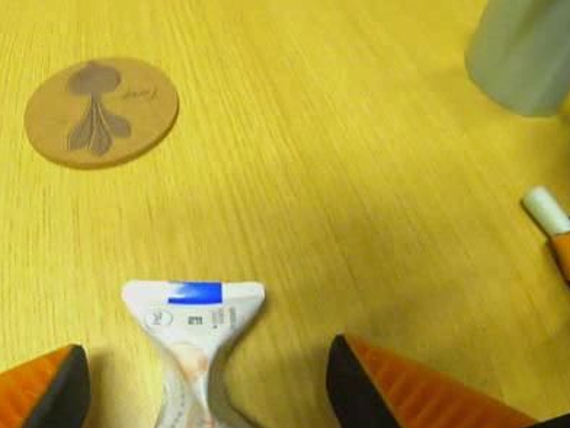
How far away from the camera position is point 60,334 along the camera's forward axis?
0.517 ft

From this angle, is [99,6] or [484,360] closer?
[484,360]

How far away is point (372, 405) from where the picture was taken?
116 mm

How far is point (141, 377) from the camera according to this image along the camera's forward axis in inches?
6.06

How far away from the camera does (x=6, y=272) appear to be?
0.167m

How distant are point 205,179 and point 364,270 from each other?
0.083m

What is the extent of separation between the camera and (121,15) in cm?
27.9

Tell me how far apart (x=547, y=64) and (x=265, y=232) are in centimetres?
18.8

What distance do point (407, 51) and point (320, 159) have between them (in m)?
0.124

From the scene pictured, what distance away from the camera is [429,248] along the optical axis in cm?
19.7

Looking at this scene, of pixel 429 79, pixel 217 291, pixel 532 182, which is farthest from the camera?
pixel 429 79

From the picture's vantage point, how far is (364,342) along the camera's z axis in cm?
15.1

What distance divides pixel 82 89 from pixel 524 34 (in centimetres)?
25.0

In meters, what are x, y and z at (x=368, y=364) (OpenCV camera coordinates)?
(0.027, 0.053, 0.136)

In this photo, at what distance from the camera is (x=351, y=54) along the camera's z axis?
0.269 meters

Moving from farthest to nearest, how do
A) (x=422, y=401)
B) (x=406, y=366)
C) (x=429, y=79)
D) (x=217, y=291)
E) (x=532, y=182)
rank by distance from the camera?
(x=429, y=79), (x=532, y=182), (x=217, y=291), (x=406, y=366), (x=422, y=401)

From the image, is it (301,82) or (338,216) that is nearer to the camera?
(338,216)

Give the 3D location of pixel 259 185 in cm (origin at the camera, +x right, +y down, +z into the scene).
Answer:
(-1.1, -1.4, 20.7)

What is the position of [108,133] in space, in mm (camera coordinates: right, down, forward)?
(-86, -44, 213)

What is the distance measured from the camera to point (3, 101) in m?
0.222

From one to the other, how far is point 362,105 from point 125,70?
13.6 cm

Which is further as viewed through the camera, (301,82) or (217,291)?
(301,82)

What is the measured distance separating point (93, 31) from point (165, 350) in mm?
242
